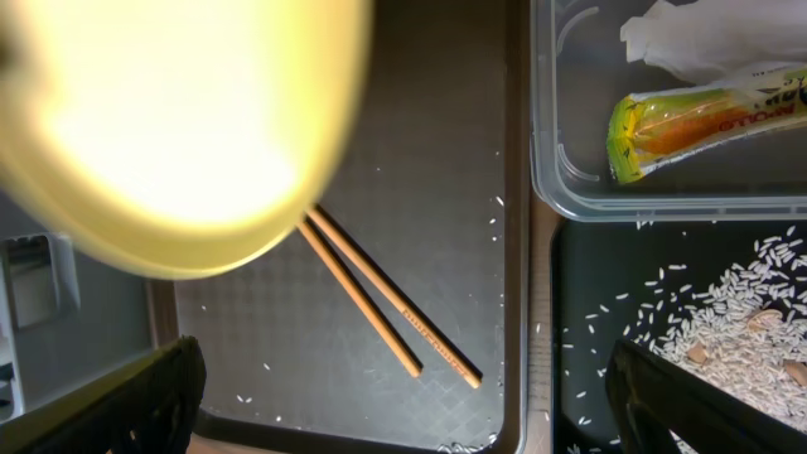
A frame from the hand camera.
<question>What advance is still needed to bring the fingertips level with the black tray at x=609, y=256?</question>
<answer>15.2 cm</answer>
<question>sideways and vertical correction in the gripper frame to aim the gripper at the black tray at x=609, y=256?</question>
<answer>Right: 13.0 cm / down: 5.2 cm</answer>
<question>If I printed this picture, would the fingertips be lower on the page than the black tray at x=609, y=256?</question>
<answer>Yes</answer>
